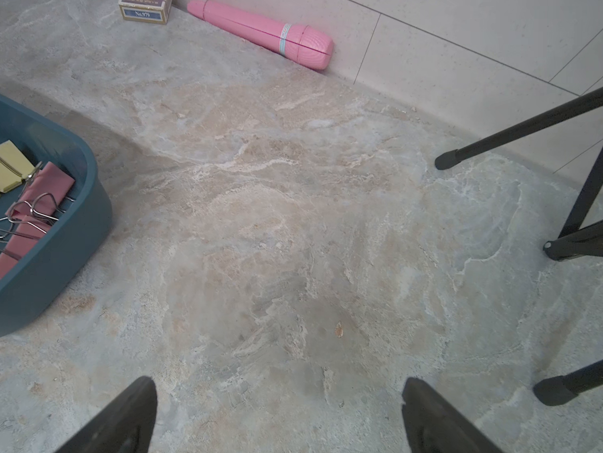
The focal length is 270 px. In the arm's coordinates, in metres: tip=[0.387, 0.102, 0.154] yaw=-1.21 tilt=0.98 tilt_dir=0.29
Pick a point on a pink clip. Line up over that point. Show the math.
Pink clip: pixel (53, 182)
Spot straight below the gripper: (260, 395)
Error right in the picture ~ -0.199 m
Error up in the picture ~ 0.158 m
Picture right, in the arm's axes = (cos(yaw), sin(yaw)) = (cos(-1.21), sin(-1.21)) = (0.353, -0.936)
Picture up, in the arm's axes = (-sin(yaw), cos(yaw)) = (0.936, 0.353)
Move = error right * picture right + error up * picture up = -0.199 * (0.353, -0.936) + 0.158 * (0.936, 0.353) = (0.078, 0.242) m
New position = tip + move = (0.387, 0.102) + (0.078, 0.242) = (0.465, 0.344) m
Length of the move = sqrt(0.078**2 + 0.242**2) = 0.254 m
Lined up before the move (within 0.02 m)? 0.254 >= 0.02, so no
